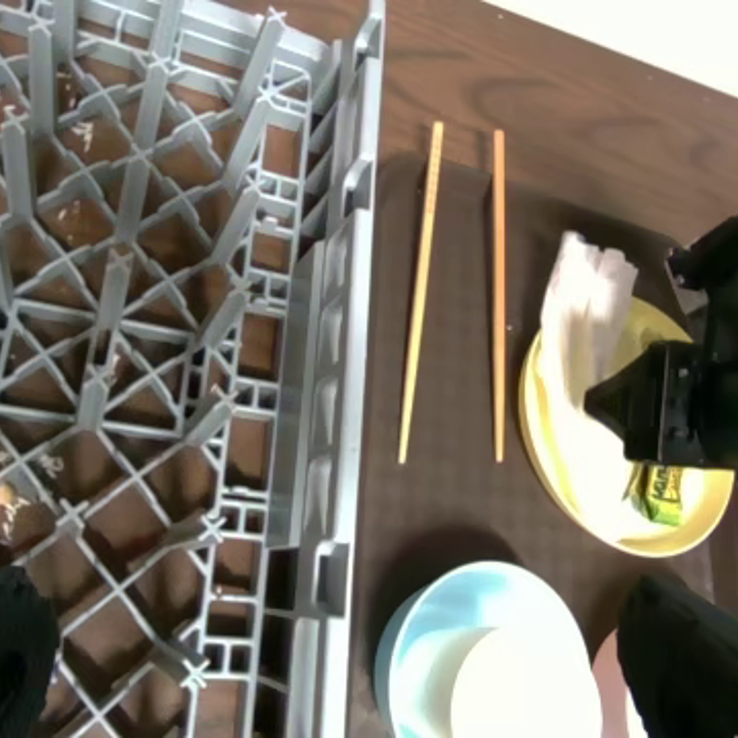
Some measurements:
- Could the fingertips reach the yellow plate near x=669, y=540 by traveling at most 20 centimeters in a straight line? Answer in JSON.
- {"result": false}
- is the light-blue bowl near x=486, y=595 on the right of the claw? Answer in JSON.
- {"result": true}
